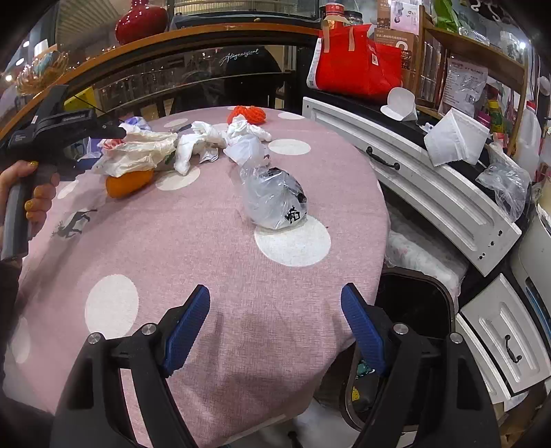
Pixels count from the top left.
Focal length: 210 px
Is it the case that the orange fruit at [127, 182] is closer to the camera than the dark bin at [417, 303]? Yes or no?
yes
Is the gap between the camera and the surface at [230, 213] smaller than 30 cm? Yes or no?
yes
How far off is the surface at [186, 324] from whoever took this picture in cm? Number only.
8.2
Can you estimate how far the orange fruit at [127, 182] is from the dark bin at [417, 303] in cm? Number only.
57.3
Tell me the depth offset from the surface at [158, 289] to the surface at [396, 231]. I need it in cm. Number only.
40.2
